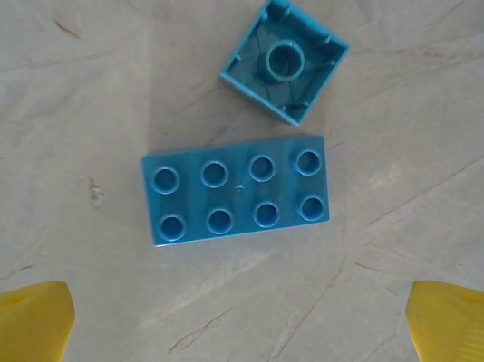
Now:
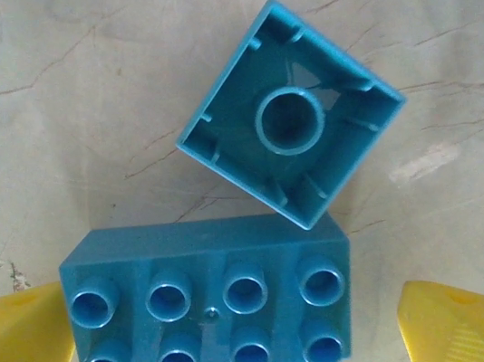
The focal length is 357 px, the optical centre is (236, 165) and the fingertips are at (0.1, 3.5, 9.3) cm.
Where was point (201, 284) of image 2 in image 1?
[233, 168]
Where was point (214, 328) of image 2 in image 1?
[241, 200]
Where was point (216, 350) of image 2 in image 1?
[242, 214]
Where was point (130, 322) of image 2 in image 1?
[186, 197]
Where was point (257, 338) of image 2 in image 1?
[270, 200]
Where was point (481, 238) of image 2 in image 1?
[408, 153]
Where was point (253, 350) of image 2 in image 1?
[268, 209]
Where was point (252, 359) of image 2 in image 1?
[267, 215]
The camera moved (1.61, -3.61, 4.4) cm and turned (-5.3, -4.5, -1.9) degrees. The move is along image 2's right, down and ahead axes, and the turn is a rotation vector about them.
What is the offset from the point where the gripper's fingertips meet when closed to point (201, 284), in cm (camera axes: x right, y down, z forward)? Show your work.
In image 1: (233, 168)
Lens distortion: small
Without the rotation = (233, 168) rotated by (5.3, 4.5, 1.9) degrees = (262, 135)
Parallax in y = 135 - 284 = -149 px
Pixels from centre = 135 - 165 = -30 px
Depth = (focal length · move down - pixels from centre · move ahead) / parallax = (357 · (-3.61) - (-30) · 4.4) / (-149) = (-1288.77 - (-132)) / (-149) = -1156.77 / (-149) = 7.8 cm
Right of the camera = (x - centre x) · depth / focal length = (201 - 236) · 7.8 / 357 = -0.8 cm
Down from the camera = (y - centre y) · depth / focal length = (284 - 165) · 7.8 / 357 = 2.6 cm
Offset = (right, down, depth) - fingertips = (-0.8, 2.6, 7.8) - (0.1, 3.5, 9.3) = (-0.9, -0.9, -1.5) cm
Would the fingertips close on that exact spot? maybe
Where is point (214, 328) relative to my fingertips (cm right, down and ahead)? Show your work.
In image 1: (241, 200)
Lens distortion: small
Without the rotation = (241, 200) rotated by (5.3, 4.5, 1.9) degrees = (268, 168)
Parallax in y = 168 - 328 = -160 px
Pixels from centre = 168 - 165 = 3 px
Depth = (focal length · move down - pixels from centre · move ahead) / parallax = (357 · (-3.61) - 3 · 4.4) / (-160) = (-1288.77 - 13.2) / (-160) = -1301.97 / (-160) = 8.1 cm
Right of the camera = (x - centre x) · depth / focal length = (214 - 236) · 8.1 / 357 = -0.5 cm
Down from the camera = (y - centre y) · depth / focal length = (328 - 165) · 8.1 / 357 = 3.7 cm
Offset = (right, down, depth) - fingertips = (-0.5, 3.7, 8.1) - (0.1, 3.5, 9.3) = (-0.6, 0.2, -1.2) cm
Would the fingertips close on that exact spot? yes
